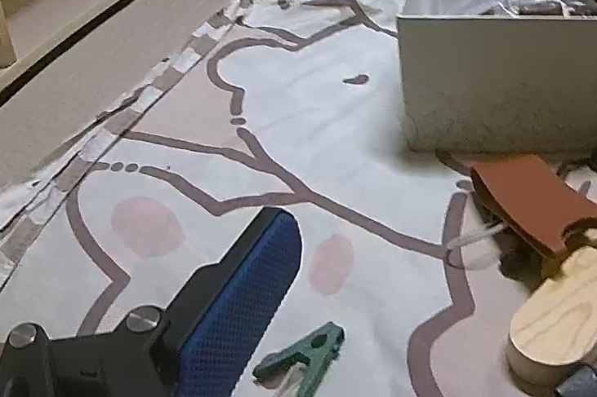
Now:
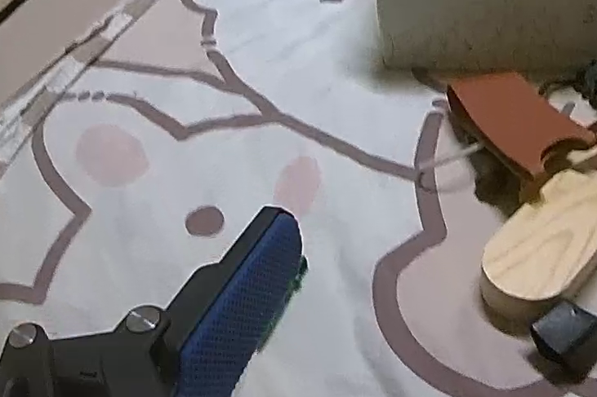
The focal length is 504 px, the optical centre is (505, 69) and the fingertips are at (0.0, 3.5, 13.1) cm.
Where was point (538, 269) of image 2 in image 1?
[561, 337]
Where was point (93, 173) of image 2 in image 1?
[129, 242]
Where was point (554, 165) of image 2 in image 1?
[574, 243]
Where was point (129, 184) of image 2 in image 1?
[166, 255]
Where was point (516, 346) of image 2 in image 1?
out of view
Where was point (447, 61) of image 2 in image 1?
[468, 143]
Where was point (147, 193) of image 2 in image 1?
[185, 264]
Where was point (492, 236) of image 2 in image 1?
[518, 309]
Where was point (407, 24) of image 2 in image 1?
[430, 108]
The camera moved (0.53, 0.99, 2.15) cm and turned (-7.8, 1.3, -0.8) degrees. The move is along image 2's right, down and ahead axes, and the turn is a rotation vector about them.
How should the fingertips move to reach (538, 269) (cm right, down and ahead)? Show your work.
Same point in image 1: (561, 337)
Lens distortion: too large to triangulate
Depth by eye ≈ 20.4 cm
Right of the camera ≈ 1.4 cm
Down from the camera ≈ 8.6 cm
From the fingertips = (right, down, depth) - fingertips = (1.4, 8.6, 20.4) - (0.0, 3.5, 13.1) = (1.4, 5.1, 7.3) cm
If I closed now, would that point be between the fingertips? no
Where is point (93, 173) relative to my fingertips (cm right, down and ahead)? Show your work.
Same point in image 1: (129, 242)
Lens distortion: too large to triangulate
Depth by eye ≈ 22.0 cm
Right of the camera ≈ -24.5 cm
Down from the camera ≈ 6.2 cm
From the fingertips = (right, down, depth) - fingertips = (-24.5, 6.2, 22.0) - (0.0, 3.5, 13.1) = (-24.5, 2.7, 8.9) cm
If I closed now, would that point be between the fingertips? no
